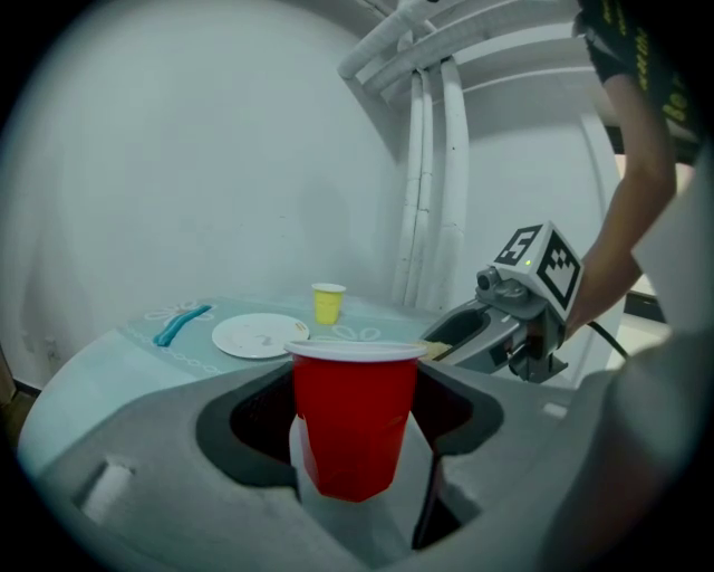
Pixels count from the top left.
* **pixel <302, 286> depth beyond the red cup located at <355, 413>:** 0.699 meters.
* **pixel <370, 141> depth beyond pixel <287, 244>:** 0.147 meters.
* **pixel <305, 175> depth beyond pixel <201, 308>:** 0.386 meters.
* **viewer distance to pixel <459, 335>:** 0.183 meters.
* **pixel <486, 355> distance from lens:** 0.110 meters.
